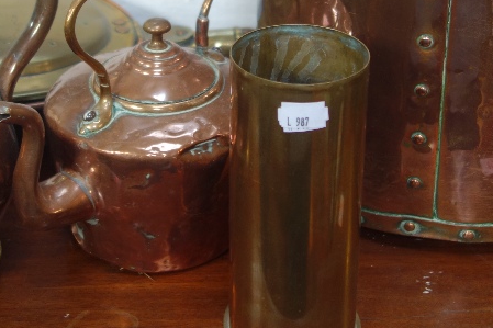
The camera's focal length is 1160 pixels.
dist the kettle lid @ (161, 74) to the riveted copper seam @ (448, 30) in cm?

22.1

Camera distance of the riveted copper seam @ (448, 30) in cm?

84.3

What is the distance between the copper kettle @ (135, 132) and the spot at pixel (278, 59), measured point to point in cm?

12.3

